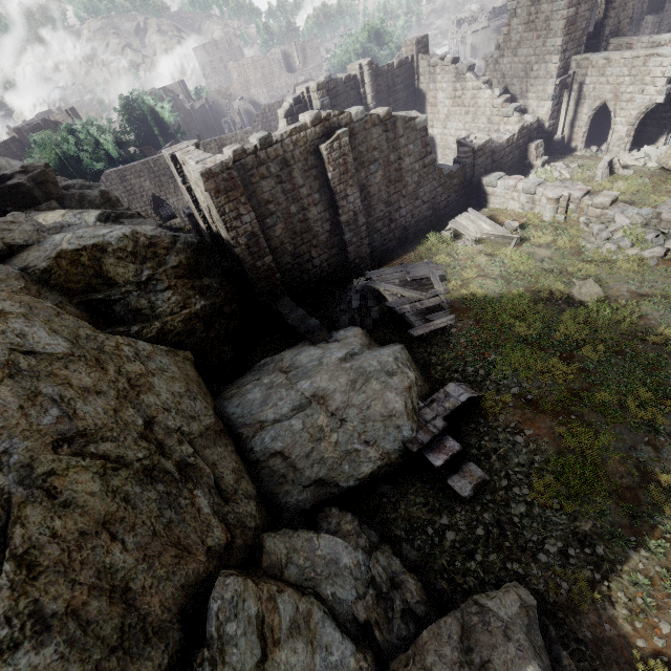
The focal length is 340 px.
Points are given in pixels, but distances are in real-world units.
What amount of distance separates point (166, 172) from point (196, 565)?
3453cm

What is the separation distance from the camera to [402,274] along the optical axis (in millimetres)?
15211

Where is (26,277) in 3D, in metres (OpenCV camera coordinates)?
(-8.90, -1.68, 9.67)

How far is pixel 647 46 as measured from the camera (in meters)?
20.5

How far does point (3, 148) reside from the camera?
4022 centimetres

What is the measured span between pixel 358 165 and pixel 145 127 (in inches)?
1988

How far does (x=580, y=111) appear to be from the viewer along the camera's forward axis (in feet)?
73.8

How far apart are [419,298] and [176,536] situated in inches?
448

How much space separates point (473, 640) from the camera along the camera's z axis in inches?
220

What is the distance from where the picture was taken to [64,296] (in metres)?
10.1

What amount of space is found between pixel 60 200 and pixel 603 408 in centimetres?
2486

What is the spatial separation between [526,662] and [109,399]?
29.6 ft

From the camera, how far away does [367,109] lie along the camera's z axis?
23844 millimetres

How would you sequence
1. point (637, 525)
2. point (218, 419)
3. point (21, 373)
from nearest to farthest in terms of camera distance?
point (21, 373) → point (637, 525) → point (218, 419)

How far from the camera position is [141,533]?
5832 mm

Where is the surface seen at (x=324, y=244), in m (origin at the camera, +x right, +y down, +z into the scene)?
(-0.54, -4.42, 16.36)

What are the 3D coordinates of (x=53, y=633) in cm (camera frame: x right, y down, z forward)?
(-350, 371, 418)

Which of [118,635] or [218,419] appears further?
[218,419]

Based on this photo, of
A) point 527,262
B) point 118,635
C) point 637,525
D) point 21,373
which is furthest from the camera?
point 527,262

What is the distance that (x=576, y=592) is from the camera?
650 centimetres

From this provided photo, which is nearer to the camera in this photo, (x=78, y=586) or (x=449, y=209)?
(x=78, y=586)

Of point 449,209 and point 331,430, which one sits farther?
point 449,209

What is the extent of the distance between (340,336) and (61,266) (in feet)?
30.0
